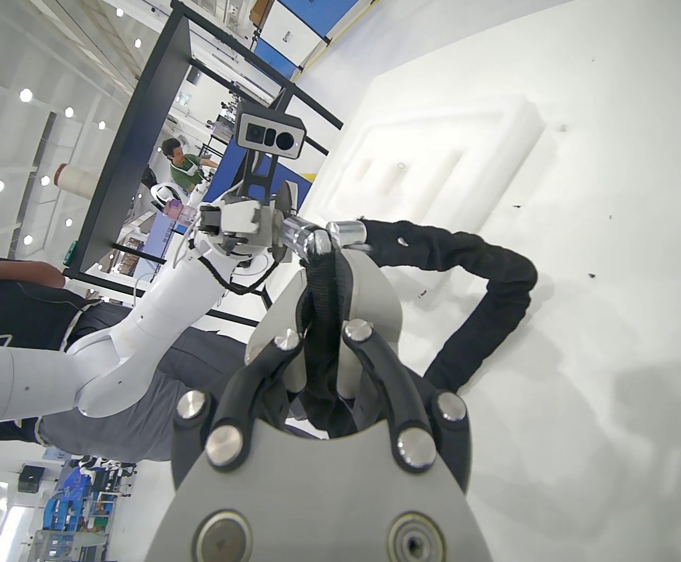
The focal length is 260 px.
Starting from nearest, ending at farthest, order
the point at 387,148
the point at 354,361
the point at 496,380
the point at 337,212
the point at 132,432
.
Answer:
the point at 354,361, the point at 496,380, the point at 387,148, the point at 337,212, the point at 132,432

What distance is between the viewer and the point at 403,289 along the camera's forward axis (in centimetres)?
31.9

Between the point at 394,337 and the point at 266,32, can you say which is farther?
the point at 266,32

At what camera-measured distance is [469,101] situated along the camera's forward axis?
0.27 meters

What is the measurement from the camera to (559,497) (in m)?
0.14

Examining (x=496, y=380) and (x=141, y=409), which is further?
(x=141, y=409)

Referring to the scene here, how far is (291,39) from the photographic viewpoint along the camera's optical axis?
12.662ft

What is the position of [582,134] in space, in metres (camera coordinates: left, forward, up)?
(-0.226, 0.207, 0.124)

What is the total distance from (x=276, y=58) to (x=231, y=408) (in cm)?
562.8

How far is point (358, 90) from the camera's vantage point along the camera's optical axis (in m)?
2.31

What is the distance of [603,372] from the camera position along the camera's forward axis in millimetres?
152

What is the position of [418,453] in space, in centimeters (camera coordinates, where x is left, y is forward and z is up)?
(-1.9, 5.4, -4.0)

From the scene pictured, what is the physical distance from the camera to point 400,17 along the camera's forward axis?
2161 mm

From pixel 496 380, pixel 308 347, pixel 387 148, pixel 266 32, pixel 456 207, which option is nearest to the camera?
pixel 308 347

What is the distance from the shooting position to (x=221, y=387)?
0.259ft

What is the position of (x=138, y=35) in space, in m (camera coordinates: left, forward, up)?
(3.232, 3.855, 3.972)

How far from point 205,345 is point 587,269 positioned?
94.0cm

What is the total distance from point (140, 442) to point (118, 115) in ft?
20.92

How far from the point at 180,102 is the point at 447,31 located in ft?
15.74

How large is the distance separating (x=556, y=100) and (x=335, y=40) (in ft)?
15.83

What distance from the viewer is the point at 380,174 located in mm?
385

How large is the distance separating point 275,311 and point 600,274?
9.04 inches

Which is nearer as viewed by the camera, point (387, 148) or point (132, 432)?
point (387, 148)
